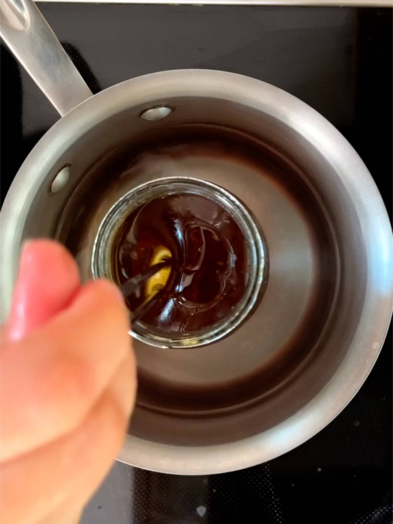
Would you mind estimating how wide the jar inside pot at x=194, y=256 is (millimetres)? Approximately 74 millimetres.
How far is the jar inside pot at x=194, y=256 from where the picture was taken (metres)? Approximately 0.348 metres.
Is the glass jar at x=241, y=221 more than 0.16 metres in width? No.
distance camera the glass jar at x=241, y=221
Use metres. Approximately 0.340 metres.
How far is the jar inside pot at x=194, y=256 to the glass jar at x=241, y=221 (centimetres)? Approximately 2.7 centimetres.
